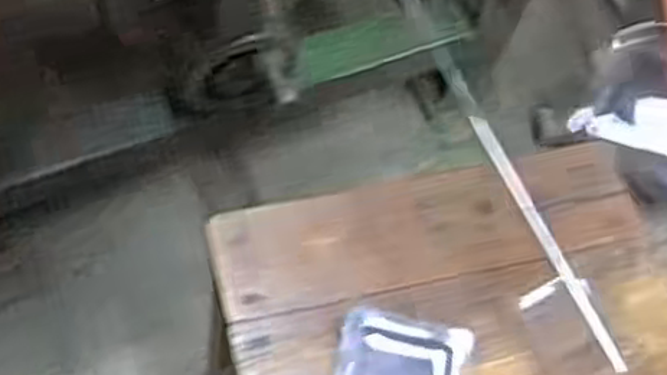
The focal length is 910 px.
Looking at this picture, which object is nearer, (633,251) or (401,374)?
(401,374)

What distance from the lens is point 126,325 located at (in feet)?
3.649

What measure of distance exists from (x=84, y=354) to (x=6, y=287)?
0.412ft

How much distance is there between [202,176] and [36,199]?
0.217m

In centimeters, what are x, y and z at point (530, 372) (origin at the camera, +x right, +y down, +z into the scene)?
(13.8, 13.1, 65.6)

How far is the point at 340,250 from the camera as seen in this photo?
0.662 metres

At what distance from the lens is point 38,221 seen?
110.6cm

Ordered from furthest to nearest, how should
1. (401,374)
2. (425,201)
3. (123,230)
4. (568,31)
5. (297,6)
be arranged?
(568,31) > (123,230) > (297,6) > (425,201) > (401,374)

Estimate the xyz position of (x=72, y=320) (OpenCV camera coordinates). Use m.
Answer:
(-0.323, 0.165, 1.095)

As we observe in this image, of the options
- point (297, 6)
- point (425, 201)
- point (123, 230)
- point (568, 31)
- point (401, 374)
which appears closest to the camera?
point (401, 374)

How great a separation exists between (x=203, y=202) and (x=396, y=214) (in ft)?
1.818

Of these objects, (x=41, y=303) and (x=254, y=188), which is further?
(x=254, y=188)

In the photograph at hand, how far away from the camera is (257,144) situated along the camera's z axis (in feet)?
3.937

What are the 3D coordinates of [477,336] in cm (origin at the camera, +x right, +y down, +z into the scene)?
(10.0, 10.5, 65.1)

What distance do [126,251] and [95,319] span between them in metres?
0.095

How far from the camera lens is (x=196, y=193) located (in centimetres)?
118.3

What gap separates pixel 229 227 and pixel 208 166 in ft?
1.771

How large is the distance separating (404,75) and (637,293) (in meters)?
0.618

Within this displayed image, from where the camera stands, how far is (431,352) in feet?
2.048

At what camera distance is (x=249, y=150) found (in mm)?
1200

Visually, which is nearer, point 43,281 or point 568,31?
point 43,281

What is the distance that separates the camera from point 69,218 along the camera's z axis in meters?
1.124

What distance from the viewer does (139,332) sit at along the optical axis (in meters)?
1.114
